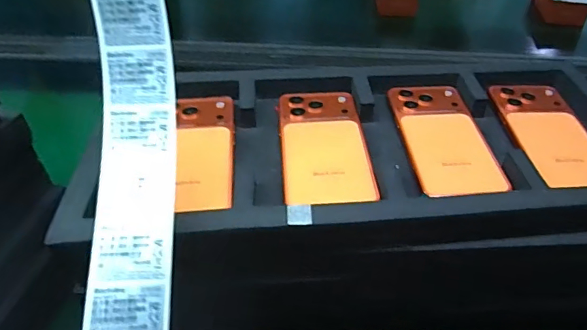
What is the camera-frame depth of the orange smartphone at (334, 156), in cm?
41.0
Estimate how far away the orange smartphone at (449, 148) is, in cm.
42.8
